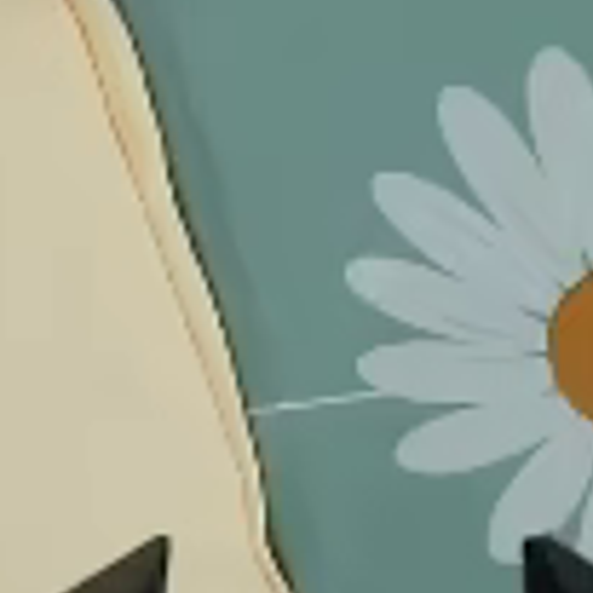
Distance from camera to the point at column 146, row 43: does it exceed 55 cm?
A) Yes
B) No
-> B)
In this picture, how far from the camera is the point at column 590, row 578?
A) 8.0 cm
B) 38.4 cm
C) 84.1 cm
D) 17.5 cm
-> D)
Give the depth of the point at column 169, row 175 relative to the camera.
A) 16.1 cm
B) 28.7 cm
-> B)
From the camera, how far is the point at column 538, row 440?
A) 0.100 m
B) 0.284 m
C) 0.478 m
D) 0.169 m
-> B)
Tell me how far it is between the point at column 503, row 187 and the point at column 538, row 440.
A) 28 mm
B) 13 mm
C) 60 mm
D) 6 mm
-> C)
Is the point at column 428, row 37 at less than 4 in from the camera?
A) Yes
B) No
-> B)
